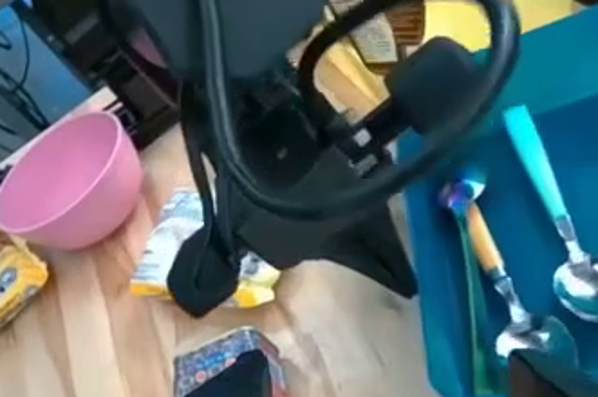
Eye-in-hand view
Input: Which way should the gripper drift, left or right, to bump into the snack bag @ <181, 215>?
Output: left
Input: To keep the bowl @ <53, 195> in the shot while discarding one half, right or left, which half goes?
Output: right
